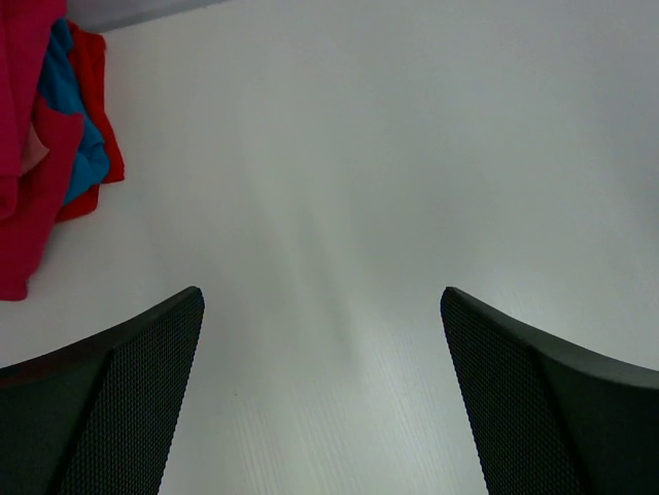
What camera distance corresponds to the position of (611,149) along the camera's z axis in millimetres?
411

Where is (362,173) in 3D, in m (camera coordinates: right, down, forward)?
(0.033, -0.076, 0.407)

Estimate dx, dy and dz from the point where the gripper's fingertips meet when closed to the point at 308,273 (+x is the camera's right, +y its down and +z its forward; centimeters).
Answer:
(-1.8, 0.5, 23.8)

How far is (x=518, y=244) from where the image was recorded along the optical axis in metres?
0.392

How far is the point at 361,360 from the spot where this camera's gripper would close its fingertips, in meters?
0.239

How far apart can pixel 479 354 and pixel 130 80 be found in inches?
17.95

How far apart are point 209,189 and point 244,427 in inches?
8.97

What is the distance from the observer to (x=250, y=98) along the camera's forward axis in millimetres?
424

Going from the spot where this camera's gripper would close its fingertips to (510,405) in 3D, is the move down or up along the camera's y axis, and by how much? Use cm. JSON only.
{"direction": "down", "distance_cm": 2.0}

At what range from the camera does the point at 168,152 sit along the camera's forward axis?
41.2cm

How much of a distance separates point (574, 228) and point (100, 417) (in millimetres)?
428

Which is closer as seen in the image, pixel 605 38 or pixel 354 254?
pixel 354 254

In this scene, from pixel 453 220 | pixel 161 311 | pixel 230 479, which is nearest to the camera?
pixel 161 311

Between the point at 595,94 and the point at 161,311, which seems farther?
the point at 595,94

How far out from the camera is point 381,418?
361mm

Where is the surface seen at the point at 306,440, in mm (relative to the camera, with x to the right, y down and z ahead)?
(-21, 170, 357)

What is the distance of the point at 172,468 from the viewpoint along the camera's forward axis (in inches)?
13.87

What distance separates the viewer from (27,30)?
1.005 feet

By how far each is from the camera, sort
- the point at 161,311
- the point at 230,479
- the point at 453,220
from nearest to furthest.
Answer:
the point at 161,311
the point at 230,479
the point at 453,220

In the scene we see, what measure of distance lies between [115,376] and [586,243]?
42.6 centimetres

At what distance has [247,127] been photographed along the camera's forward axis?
417 mm

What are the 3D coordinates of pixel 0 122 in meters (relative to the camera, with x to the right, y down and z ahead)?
(-0.238, -0.092, 0.288)

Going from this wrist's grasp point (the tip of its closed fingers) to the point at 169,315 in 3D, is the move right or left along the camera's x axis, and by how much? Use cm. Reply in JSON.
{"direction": "left", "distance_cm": 4.4}

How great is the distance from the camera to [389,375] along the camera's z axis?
368 mm

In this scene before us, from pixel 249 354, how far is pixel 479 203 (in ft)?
0.870

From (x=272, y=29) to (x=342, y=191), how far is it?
0.664ft

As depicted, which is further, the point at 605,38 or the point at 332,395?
the point at 605,38
